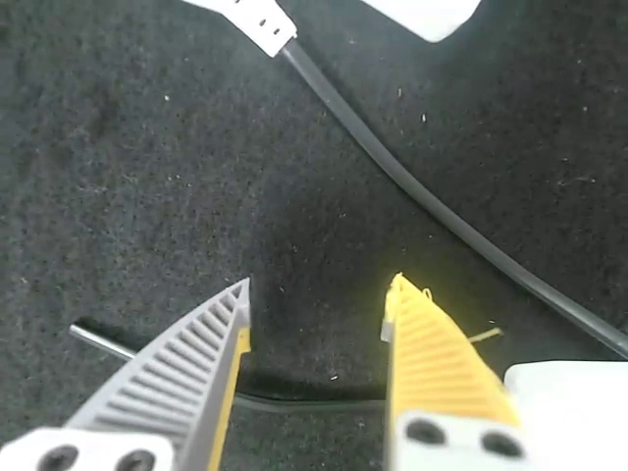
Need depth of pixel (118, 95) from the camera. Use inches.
5 in
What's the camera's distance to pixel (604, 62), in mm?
120 mm
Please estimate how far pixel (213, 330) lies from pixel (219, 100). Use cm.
6 cm
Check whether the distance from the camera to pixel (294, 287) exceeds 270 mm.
no
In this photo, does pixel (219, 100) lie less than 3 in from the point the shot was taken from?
no
